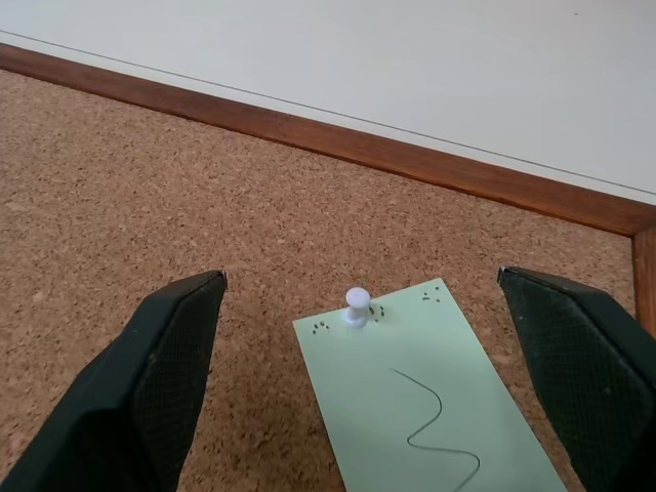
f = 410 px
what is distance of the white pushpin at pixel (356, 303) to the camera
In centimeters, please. 11.8
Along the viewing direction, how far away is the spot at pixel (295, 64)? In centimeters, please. 22.9
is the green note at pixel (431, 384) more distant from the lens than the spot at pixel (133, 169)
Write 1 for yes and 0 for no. 0
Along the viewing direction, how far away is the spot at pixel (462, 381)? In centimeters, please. 11.3
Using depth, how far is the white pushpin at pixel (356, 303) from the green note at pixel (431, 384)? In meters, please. 0.031
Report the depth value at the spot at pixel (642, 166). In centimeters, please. 18.0
